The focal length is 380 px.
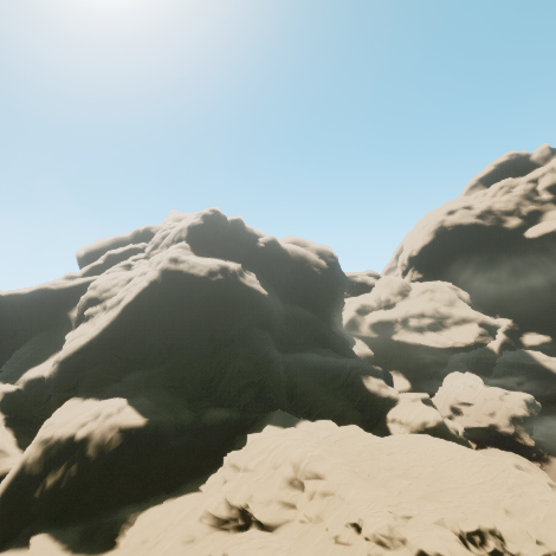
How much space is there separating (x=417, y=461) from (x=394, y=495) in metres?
8.39

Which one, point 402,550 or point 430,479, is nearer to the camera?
point 402,550

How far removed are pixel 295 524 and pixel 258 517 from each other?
2.14 meters

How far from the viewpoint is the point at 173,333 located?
42.5 m

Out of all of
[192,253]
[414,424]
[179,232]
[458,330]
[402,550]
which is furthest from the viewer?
[458,330]

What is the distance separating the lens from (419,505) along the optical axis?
19.6 meters

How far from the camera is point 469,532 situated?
17.9 m

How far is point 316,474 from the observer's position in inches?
890

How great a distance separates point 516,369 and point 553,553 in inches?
2586

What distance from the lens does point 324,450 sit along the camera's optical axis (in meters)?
27.8

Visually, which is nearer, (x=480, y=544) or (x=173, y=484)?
(x=480, y=544)

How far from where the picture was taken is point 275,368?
4265cm

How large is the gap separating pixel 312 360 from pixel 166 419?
2166cm

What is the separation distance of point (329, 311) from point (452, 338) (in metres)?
28.5

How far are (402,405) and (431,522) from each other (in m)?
26.7

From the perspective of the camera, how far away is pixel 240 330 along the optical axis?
1868 inches

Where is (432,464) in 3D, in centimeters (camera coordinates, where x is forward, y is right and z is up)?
(2811, 1218, -1474)

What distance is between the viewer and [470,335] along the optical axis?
7261 cm

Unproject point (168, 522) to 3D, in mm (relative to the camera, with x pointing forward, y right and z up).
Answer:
(24027, -6997, -15824)

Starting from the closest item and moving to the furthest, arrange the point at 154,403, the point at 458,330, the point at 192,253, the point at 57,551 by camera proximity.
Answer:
the point at 57,551 → the point at 154,403 → the point at 192,253 → the point at 458,330

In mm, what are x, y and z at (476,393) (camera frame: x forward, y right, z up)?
(58452, 32384, -18963)

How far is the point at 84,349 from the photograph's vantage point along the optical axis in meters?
40.3

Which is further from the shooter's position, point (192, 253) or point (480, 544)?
point (192, 253)
